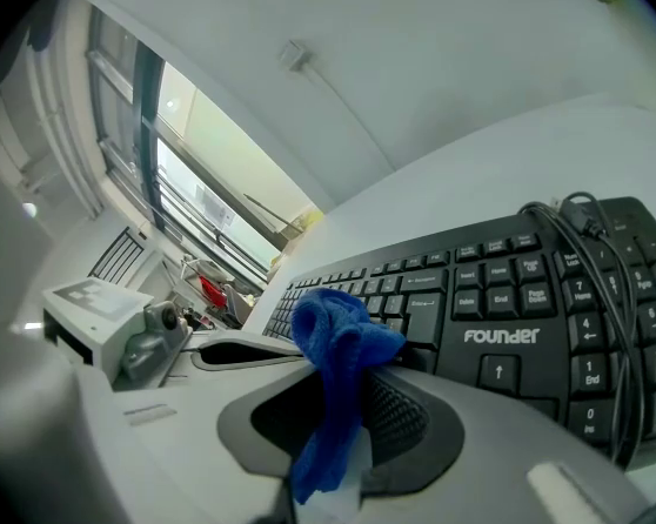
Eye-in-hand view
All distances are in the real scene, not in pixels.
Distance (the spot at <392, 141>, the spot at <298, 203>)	36.4 inches
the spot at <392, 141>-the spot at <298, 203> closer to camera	The spot at <392, 141>
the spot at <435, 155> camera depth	13.2 inches
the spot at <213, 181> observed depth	53.2 inches
